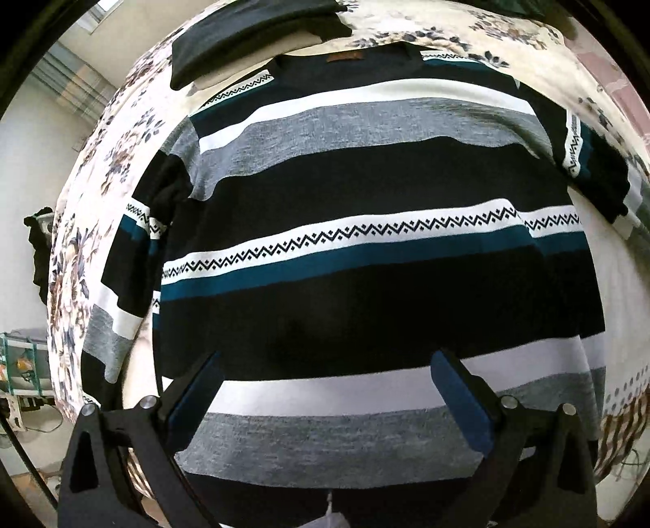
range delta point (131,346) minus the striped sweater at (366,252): 4.2 cm
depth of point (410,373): 13.2 cm
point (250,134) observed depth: 23.1 cm
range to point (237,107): 25.2 cm
